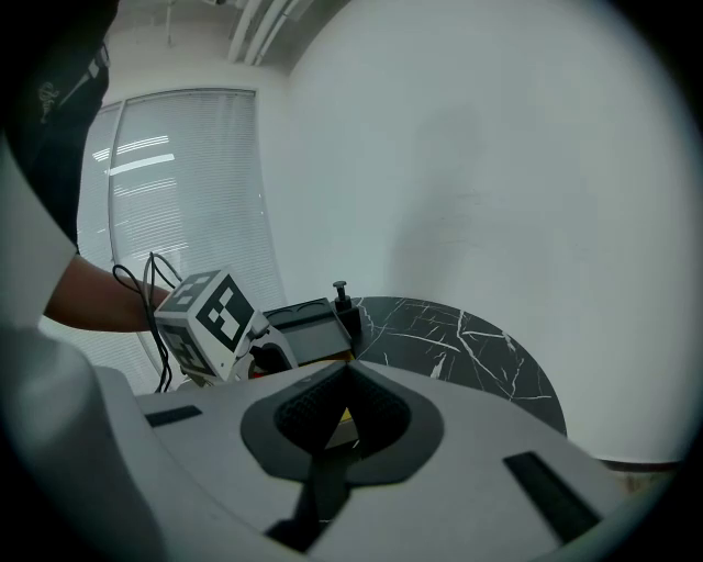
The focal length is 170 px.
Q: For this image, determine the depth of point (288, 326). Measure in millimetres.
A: Around 386 millimetres.
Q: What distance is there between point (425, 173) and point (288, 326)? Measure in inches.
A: Just about 25.6 inches.
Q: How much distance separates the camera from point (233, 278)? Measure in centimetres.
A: Somewhere near 13.7 centimetres.
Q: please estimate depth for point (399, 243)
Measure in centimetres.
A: 65.2 centimetres.
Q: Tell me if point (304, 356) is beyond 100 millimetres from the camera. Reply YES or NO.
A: YES
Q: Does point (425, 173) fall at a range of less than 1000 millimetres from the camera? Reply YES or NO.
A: YES
